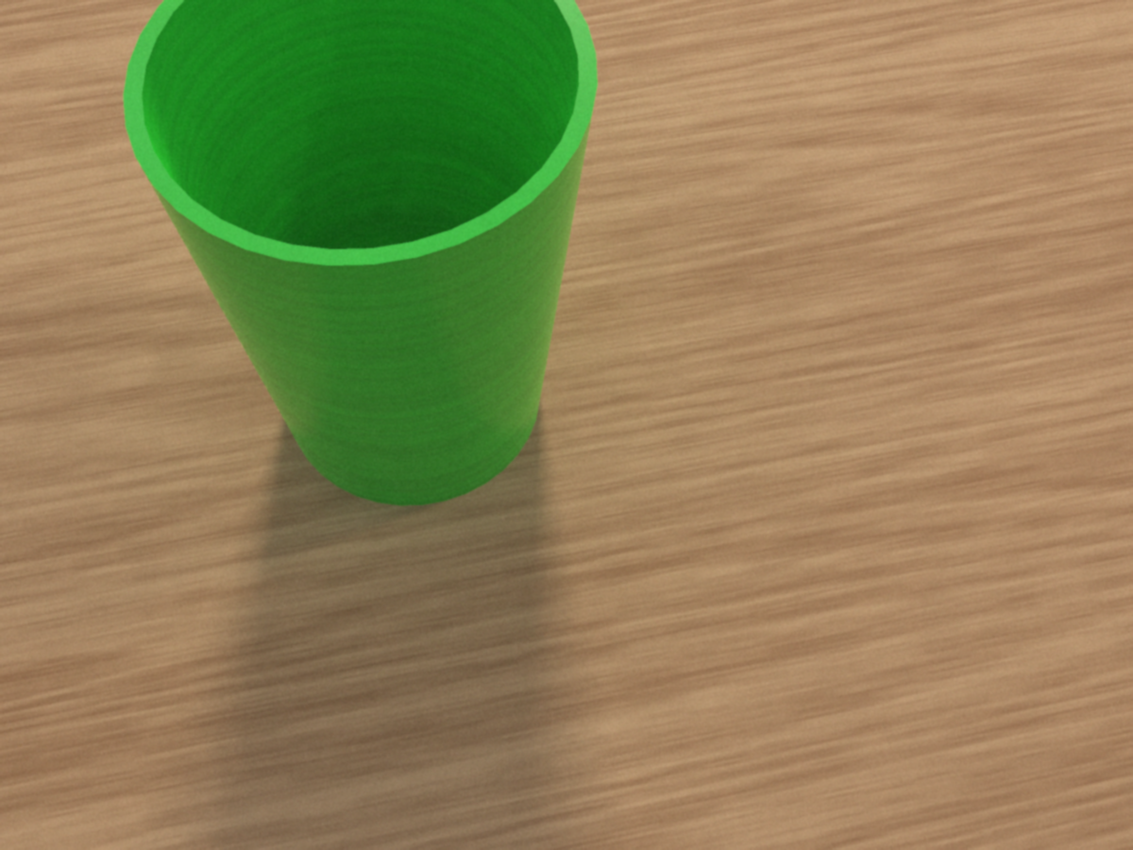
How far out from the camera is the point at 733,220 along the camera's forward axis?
368mm

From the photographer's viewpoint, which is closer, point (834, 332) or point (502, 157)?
point (502, 157)

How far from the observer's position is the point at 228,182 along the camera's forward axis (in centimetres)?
29.7

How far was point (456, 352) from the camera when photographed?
27.4 cm

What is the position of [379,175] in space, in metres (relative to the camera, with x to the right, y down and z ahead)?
(-0.038, -0.050, 0.324)

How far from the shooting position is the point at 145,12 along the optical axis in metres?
0.403

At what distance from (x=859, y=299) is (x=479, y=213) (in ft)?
0.291

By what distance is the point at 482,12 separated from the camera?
0.287m

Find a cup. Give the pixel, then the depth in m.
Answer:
(374, 168), 0.323 m

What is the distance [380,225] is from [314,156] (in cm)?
2.6

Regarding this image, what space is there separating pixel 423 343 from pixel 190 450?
9.2cm

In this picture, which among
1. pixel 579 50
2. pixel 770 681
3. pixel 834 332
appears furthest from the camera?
pixel 834 332

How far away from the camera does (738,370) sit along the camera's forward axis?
34.7cm

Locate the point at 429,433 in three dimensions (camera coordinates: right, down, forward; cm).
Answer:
(-2.6, 0.2, 30.0)

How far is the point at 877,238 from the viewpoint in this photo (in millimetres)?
365

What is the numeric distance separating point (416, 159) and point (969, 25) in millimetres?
158

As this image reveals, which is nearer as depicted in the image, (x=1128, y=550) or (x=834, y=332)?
(x=1128, y=550)

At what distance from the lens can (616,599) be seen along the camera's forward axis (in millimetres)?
319
